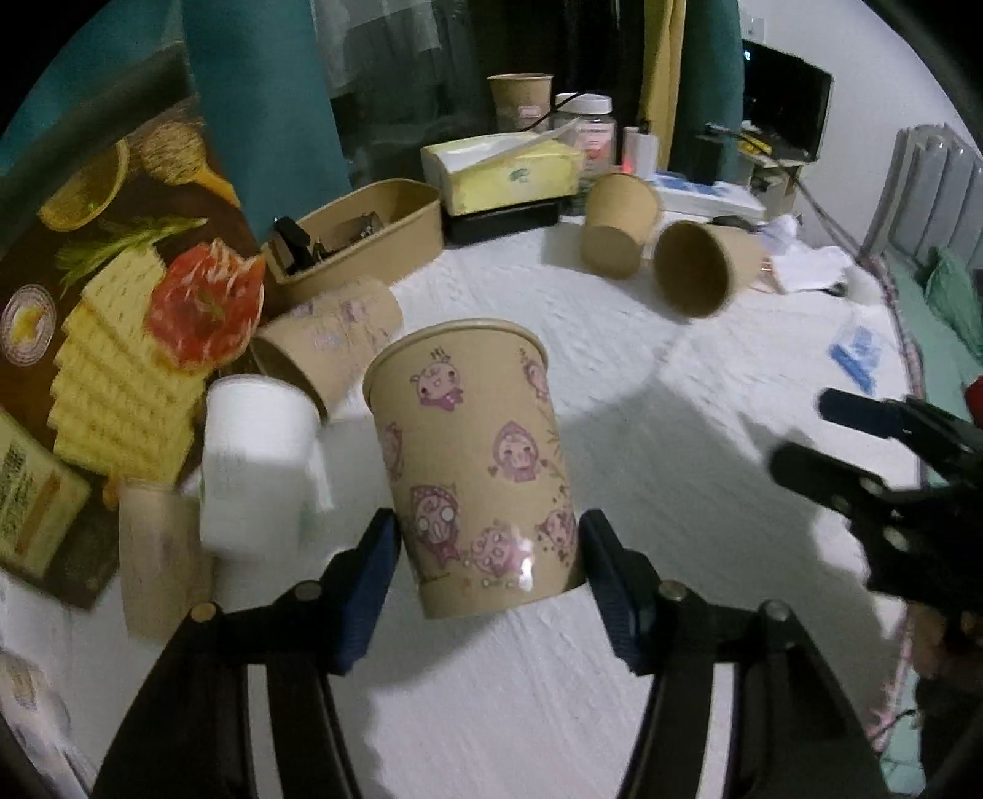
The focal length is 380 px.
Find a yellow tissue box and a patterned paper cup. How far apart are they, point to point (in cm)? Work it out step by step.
Yellow tissue box: at (510, 173), depth ≈ 26.8 cm
Patterned paper cup: at (473, 455), depth ≈ 10.3 cm
Offset in the image plane ≈ 21.8 cm
Depth offset = 26.8 − 10.3 = 16.5 cm
Total distance = √(offset in the image plane² + depth offset²) = √(21.8² + 16.5²) = 27.3 cm
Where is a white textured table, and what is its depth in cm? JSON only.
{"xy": [646, 381], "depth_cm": 22.3}
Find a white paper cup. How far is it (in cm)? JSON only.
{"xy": [255, 455], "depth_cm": 15.7}
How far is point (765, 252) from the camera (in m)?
0.27
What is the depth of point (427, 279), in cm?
30.1
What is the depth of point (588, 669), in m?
0.14
